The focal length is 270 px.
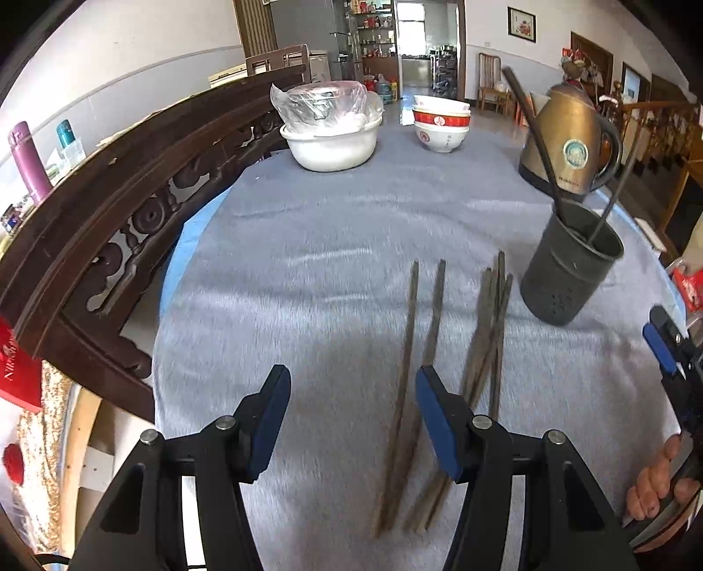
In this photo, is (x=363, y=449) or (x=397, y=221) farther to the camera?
(x=397, y=221)

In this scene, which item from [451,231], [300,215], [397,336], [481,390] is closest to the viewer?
[481,390]

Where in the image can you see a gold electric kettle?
(571, 145)

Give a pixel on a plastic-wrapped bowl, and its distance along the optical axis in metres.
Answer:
(320, 106), 0.331 metres

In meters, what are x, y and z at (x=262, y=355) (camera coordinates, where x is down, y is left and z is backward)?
(0.047, 0.077, -0.224)

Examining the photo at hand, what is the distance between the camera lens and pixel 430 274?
0.866 ft

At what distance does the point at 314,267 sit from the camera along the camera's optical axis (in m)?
0.284

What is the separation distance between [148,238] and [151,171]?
106 millimetres

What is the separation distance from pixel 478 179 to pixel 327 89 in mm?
285

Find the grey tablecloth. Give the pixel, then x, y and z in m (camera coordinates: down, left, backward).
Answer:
(330, 286), at (-0.015, 0.021, -0.266)

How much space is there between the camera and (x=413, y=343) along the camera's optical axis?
0.219 m

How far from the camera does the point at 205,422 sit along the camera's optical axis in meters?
0.183

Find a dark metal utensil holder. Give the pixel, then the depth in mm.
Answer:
(567,272), 168 mm

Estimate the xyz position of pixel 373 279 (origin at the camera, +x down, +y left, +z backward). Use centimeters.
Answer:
(-2.2, -2.2, -26.6)

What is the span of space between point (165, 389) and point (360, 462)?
0.189 meters

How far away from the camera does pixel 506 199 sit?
34.6 cm

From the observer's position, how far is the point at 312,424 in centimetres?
18.4

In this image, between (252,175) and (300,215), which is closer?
(300,215)

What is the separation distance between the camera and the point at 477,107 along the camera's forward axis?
3.025m

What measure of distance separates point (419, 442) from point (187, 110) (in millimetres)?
550

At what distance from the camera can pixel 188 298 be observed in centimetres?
27.3
